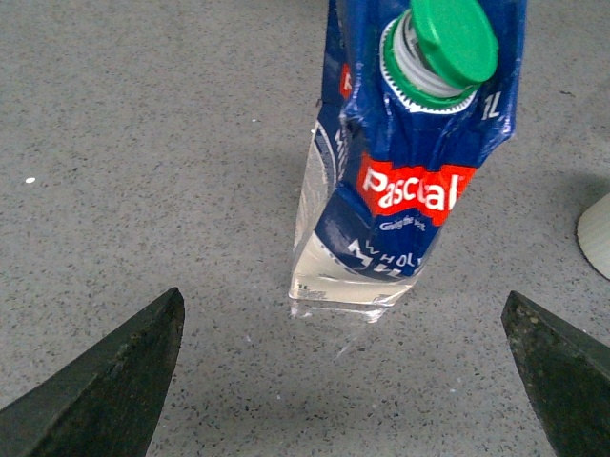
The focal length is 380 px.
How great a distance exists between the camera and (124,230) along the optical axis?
0.915ft

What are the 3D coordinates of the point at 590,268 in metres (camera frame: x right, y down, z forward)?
(0.220, 0.026, 0.290)

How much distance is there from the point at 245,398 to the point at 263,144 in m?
0.200

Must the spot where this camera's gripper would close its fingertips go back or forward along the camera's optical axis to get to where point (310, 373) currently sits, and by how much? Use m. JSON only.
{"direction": "forward", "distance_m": 0.140}

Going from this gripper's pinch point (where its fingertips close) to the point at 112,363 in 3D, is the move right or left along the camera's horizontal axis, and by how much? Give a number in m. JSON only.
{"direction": "left", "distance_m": 0.046}

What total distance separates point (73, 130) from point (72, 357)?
191 millimetres

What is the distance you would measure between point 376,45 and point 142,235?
0.228 m

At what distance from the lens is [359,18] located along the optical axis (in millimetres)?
104

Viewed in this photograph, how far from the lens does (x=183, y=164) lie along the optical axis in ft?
1.017

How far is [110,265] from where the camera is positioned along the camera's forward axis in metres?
0.266

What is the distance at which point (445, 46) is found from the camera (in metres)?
0.093

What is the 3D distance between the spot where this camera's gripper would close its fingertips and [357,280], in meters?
0.078

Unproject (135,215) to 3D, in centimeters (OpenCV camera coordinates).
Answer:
(-12.7, -1.4, 28.5)

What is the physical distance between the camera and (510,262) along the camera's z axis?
28.8cm

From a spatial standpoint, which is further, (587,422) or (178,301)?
(178,301)

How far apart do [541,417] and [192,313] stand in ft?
0.694

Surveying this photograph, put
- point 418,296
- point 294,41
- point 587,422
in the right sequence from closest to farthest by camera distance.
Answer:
point 587,422 < point 418,296 < point 294,41

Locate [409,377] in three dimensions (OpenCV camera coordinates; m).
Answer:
(0.068, 0.092, 0.245)

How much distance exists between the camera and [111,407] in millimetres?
70

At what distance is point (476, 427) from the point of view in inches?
9.20

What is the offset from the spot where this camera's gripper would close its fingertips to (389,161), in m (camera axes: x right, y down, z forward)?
(0.014, -0.039, 0.007)

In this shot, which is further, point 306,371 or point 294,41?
point 294,41

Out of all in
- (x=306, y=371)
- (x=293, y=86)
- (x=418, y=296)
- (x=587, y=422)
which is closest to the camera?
(x=587, y=422)

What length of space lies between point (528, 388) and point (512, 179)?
0.912 feet

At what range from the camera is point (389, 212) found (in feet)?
0.391

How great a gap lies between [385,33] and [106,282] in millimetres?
239

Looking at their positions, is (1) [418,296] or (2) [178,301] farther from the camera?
(1) [418,296]
